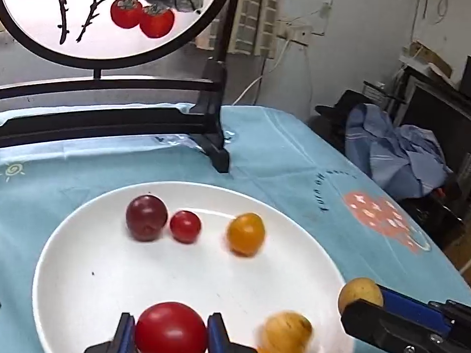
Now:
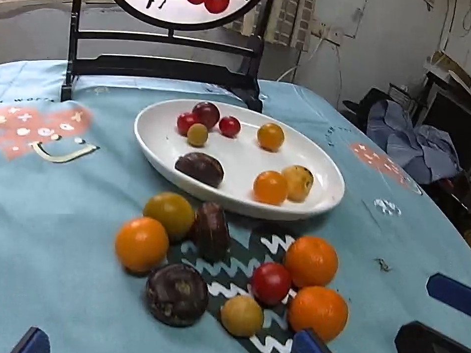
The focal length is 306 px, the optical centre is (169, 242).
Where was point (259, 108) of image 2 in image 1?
[227, 162]
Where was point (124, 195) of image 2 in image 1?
out of view
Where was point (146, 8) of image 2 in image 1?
[60, 44]
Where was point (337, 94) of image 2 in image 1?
[308, 100]
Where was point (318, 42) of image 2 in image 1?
[284, 45]
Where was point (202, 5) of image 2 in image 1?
[137, 28]
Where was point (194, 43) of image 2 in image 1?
[130, 83]
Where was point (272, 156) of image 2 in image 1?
[249, 264]
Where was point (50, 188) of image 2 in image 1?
out of view
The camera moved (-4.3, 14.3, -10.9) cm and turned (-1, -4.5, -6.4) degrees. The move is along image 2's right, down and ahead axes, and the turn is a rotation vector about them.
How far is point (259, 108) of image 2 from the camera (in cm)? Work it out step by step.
In image 1: (227, 162)
Lens distortion: too large to triangulate
Depth ≈ 51.9 cm
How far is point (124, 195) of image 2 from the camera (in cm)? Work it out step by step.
In image 1: out of view, so can't triangulate
Depth ≈ 27.9 cm
